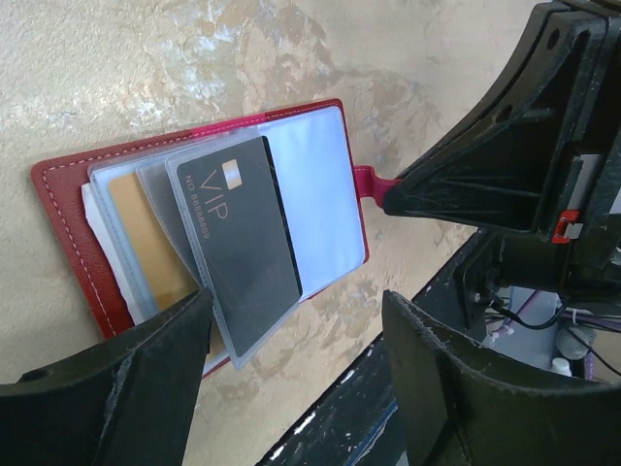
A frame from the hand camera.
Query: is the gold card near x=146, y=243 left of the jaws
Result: Yes
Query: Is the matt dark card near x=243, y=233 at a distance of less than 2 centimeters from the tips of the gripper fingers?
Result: No
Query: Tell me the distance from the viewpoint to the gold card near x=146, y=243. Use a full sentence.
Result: The depth of the gold card near x=146, y=243 is 13.9 centimeters.
